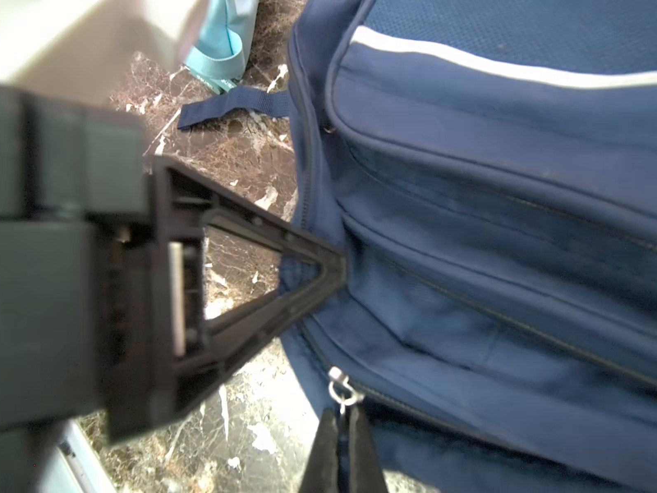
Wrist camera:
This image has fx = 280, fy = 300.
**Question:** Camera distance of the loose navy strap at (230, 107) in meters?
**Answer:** 0.245

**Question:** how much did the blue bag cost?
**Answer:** The photo doesn't show a price, so I can't tell what it cost.

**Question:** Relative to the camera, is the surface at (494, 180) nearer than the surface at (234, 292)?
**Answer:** Yes

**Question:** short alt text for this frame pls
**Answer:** Gripper at a navy bag's zipper pull

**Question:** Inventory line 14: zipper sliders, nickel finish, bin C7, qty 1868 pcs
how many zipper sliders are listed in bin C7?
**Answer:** 1868 pcs

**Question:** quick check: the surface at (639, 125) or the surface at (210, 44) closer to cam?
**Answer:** surface at (639, 125)

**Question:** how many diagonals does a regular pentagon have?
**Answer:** Five

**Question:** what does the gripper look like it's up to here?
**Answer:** It seems to be working the zipper on a navy blue bag, with its jaws at the metal pull.

